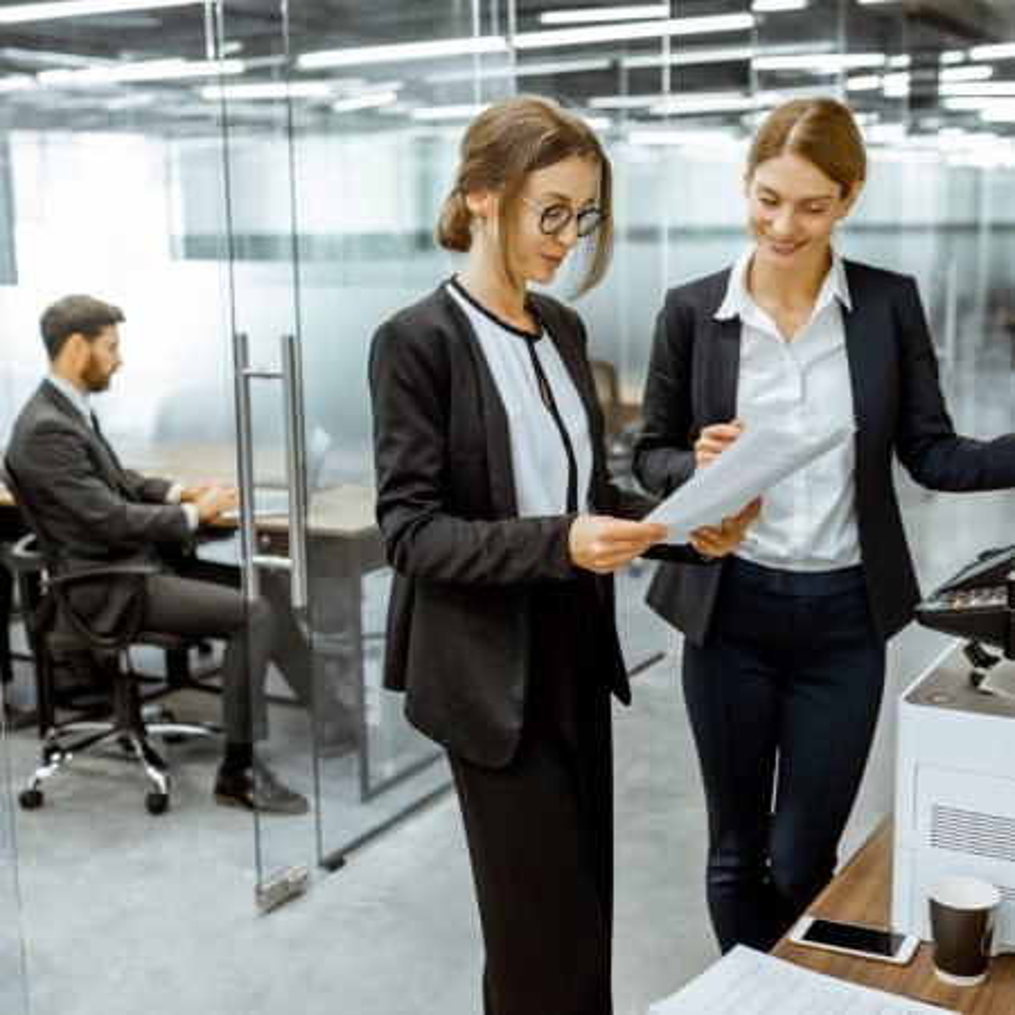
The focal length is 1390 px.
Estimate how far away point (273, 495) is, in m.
3.518
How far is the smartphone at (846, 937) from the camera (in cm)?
166.0
